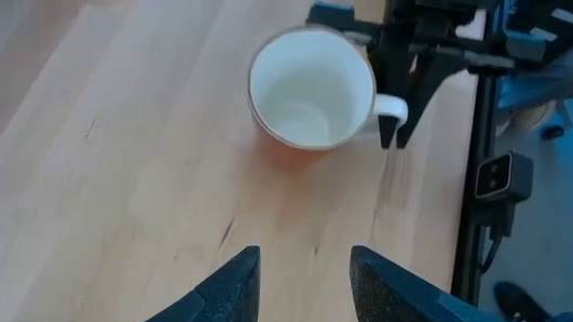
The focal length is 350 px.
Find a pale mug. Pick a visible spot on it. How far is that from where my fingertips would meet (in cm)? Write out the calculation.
Where the fingertips would meet: at (304, 259), depth ≈ 11.0 cm
Pale mug: at (315, 101), depth ≈ 27.8 cm
Forward = object depth - fingertip depth = 27.8 - 11.0 = 16.8 cm
Right of the fingertips ≈ 2.5 cm
Down from the fingertips ≈ -9.6 cm
Straight-line distance = sqrt(forward^2 + right^2 + down^2) = sqrt(16.8^2 + 2.5^2 + (-9.6)^2) = 19.5 cm
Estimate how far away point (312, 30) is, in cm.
25.5
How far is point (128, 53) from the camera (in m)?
0.38
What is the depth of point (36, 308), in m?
0.30
